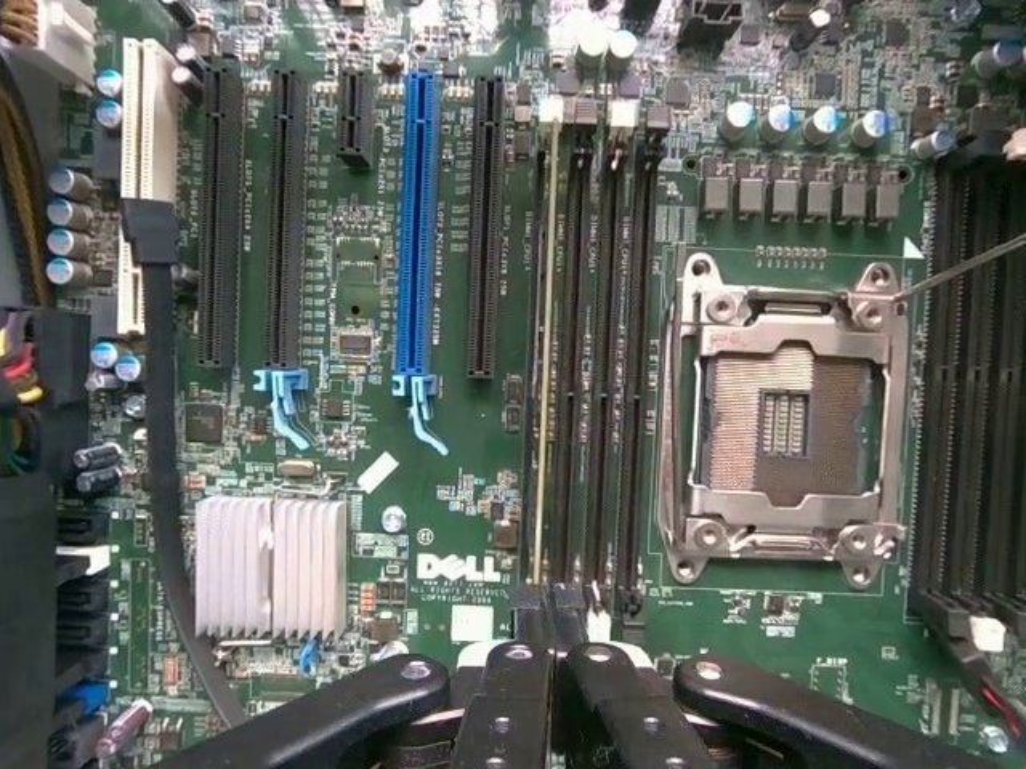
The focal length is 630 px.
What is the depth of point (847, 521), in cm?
19.6
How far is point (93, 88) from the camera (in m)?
0.197
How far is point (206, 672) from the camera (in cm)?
19.6
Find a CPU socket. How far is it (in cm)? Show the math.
Location: (781, 404)
Edges: (779, 557), (787, 288)
Size in the image = √((787 - 779)² + (557 - 288)²) = 269 px
Actual size ≈ 8.4 cm
Distance = focal length · actual size / size in the image = 630 · 8.4 / 269 = 19.7 cm
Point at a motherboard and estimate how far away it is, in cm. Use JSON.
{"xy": [547, 303], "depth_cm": 17.6}
